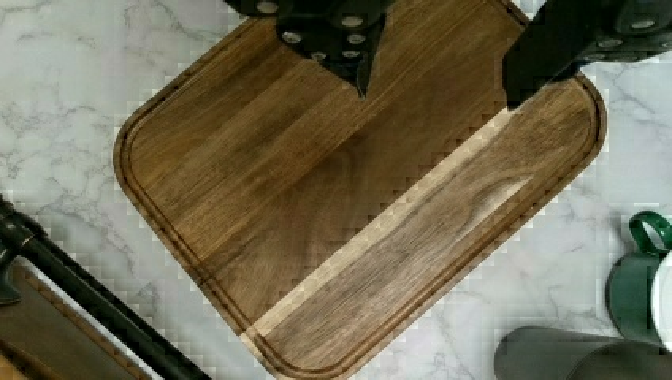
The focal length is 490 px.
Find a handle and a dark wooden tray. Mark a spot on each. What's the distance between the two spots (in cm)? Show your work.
Handle: pixel (647, 217), depth: about 42.8 cm
Dark wooden tray: pixel (271, 167), depth: about 45.3 cm
Difference in the image plane: about 33.4 cm
Depth difference = 45.3 - 42.8 = 2.5 cm
Total distance = sqrt(difference in the image plane^2 + depth difference^2) = sqrt(33.4^2 + 2.5^2) = 33.5 cm
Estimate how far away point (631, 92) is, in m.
0.468
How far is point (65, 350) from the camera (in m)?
0.379
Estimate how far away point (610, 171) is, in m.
0.457
